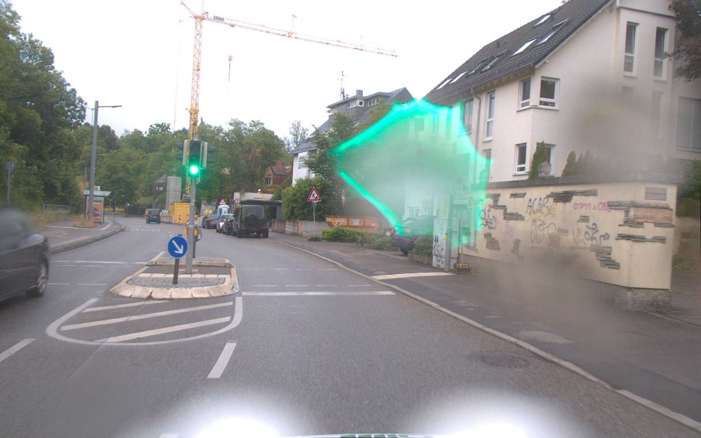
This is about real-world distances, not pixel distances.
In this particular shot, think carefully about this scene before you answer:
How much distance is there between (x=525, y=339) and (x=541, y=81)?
20.6 metres

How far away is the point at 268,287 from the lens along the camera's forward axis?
1267cm

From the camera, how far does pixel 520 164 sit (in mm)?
26729

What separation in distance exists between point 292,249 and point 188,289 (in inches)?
602

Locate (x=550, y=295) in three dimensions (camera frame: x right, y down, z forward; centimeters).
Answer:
(379, 149, 1152)

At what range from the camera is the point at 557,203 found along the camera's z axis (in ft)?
39.7

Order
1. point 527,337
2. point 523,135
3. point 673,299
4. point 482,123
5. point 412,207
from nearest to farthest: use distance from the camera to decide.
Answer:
point 527,337, point 673,299, point 523,135, point 482,123, point 412,207

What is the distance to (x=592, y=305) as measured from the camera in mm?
10238

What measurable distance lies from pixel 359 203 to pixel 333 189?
2.26 metres

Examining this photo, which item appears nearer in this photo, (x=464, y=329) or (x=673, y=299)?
(x=464, y=329)

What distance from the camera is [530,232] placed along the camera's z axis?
13146 mm

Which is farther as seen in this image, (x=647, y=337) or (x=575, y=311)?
(x=575, y=311)

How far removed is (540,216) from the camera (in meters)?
12.8

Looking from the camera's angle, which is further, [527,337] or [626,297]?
[626,297]

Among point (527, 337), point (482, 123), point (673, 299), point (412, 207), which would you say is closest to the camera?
point (527, 337)

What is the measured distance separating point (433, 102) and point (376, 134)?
14740mm

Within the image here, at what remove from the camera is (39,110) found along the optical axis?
196 feet

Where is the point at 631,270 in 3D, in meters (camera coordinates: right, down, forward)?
(4.60, 0.87, 9.86)

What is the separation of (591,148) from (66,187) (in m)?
52.3

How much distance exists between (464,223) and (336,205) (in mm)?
26751

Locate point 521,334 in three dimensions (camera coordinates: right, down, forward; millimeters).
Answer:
(2182, 1506, 7789)

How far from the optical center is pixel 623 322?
859 centimetres

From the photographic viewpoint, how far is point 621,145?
26.6m
